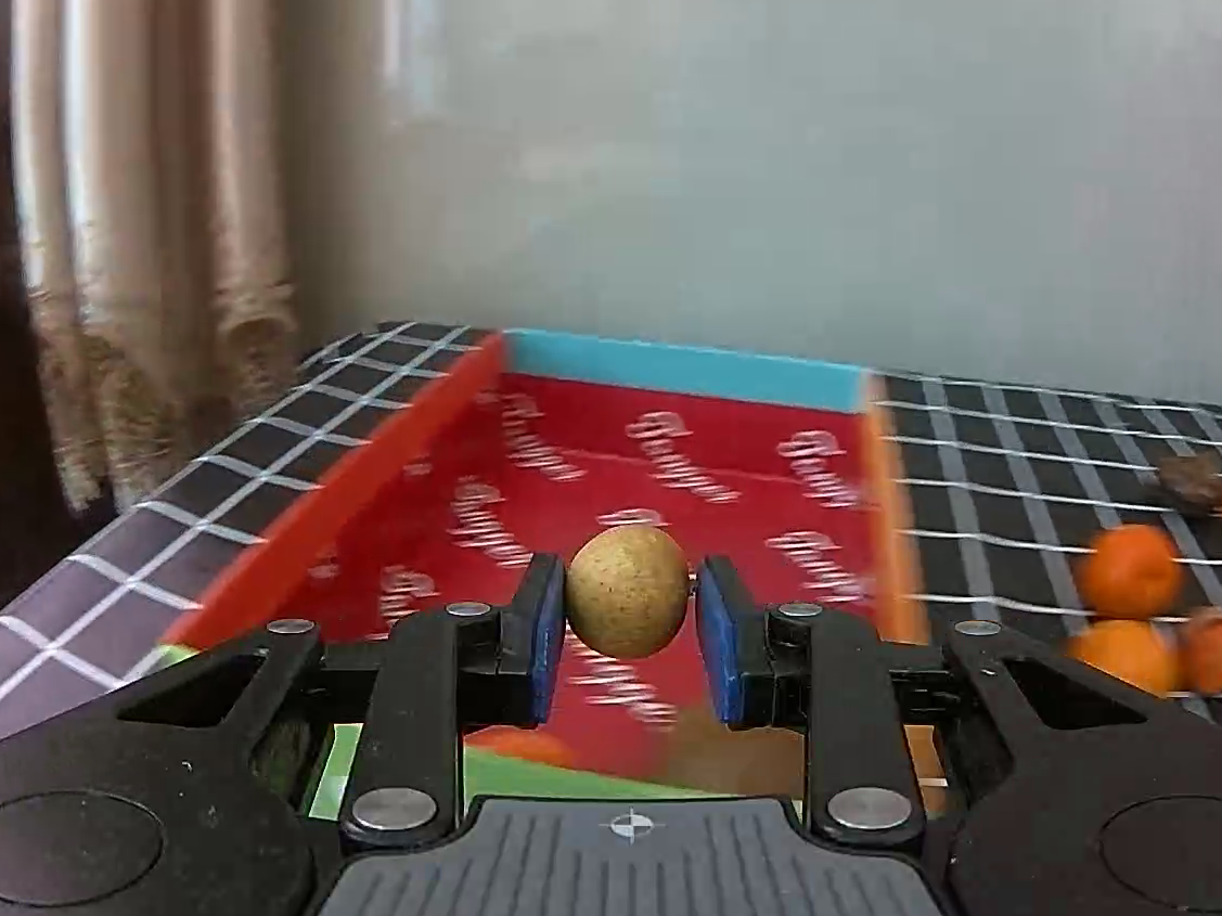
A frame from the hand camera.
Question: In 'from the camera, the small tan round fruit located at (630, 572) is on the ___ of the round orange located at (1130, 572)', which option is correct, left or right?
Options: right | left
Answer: left

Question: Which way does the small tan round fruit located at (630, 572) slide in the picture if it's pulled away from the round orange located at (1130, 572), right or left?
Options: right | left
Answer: left

